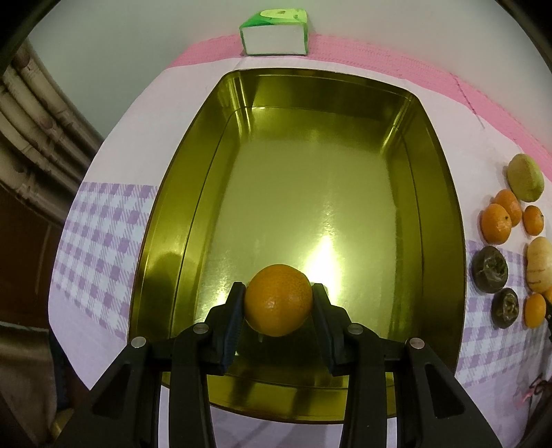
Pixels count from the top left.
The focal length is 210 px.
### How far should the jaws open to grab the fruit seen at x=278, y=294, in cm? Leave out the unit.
4

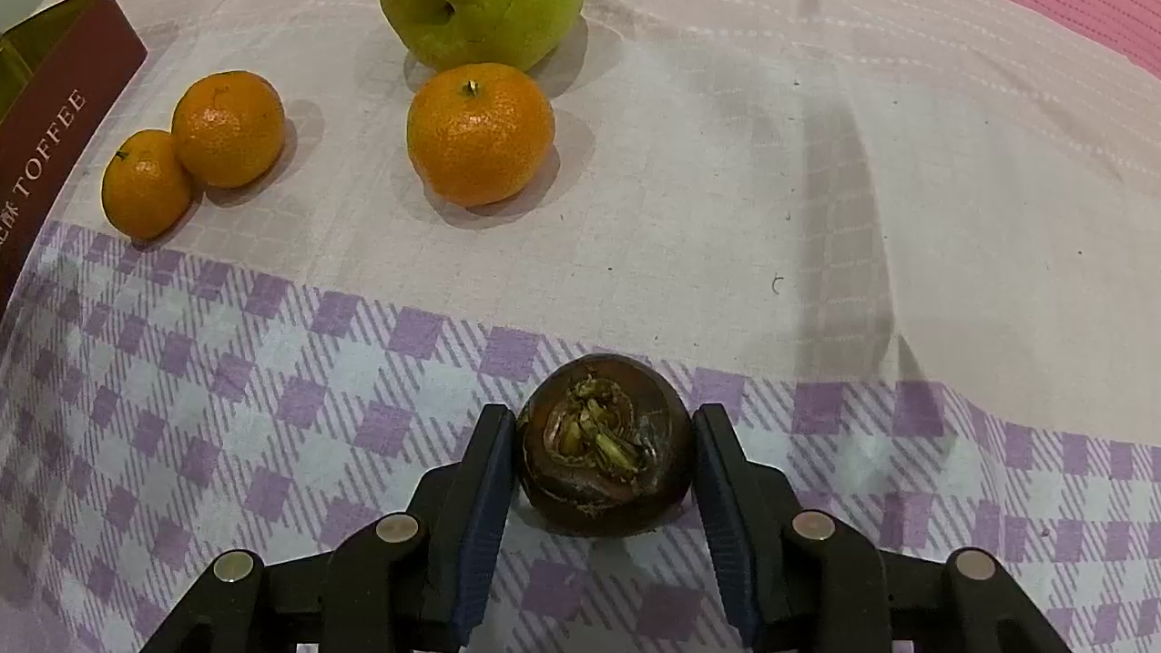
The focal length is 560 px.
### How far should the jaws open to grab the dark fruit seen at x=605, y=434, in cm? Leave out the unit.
3

